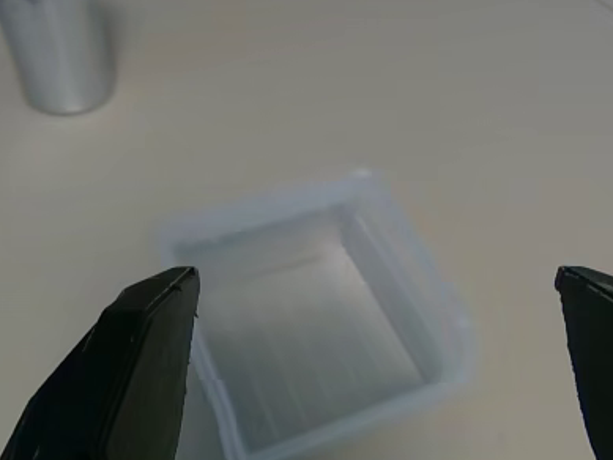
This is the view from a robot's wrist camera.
- Depth difference? the point at (546,51) vs. the point at (492,255). (in cm) Round it.
- 14 centimetres
- Identify whichever of the point at (401,396) and the point at (599,111) lies farther from the camera.
- the point at (599,111)
- Compared with the point at (11,394), is the point at (347,307) closer to the camera? (yes/no)
- no
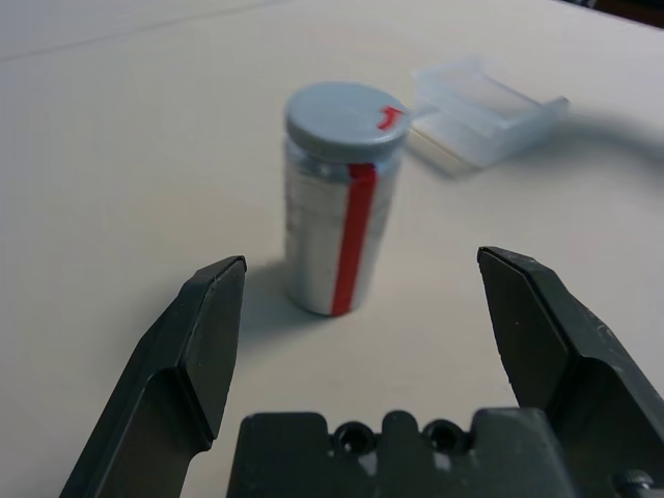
- Identify whichever of the point at (381,462) and the point at (583,379) lies farther from the camera.
- the point at (583,379)
- Compared with the point at (343,79), is the point at (156,410) closer to the camera? (yes/no)
- yes
